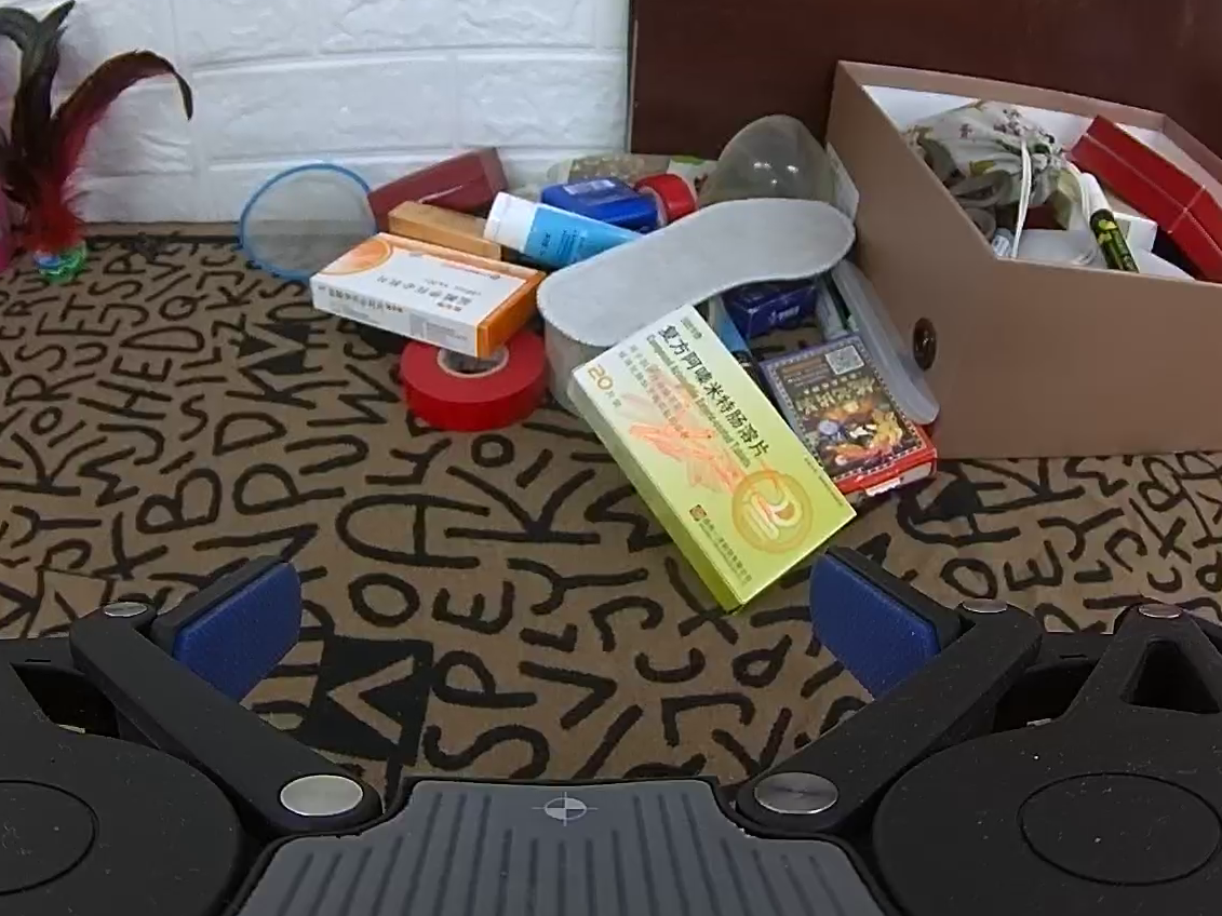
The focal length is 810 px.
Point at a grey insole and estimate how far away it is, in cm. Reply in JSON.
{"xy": [700, 267], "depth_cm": 41.8}
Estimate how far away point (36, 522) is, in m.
0.329
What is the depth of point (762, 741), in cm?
26.2
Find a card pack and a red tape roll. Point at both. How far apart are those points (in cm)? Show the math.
Card pack: at (851, 418), depth ≈ 36.8 cm
Red tape roll: at (473, 380), depth ≈ 39.1 cm
Gap in the image plane ≈ 18.2 cm
Depth gap = 39.1 - 36.8 = 2.3 cm
Total distance = sqrt(gap in the image plane^2 + depth gap^2) = sqrt(18.2^2 + 2.3^2) = 18.3 cm
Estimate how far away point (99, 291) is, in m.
0.490
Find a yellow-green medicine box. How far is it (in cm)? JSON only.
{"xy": [716, 461], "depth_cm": 32.3}
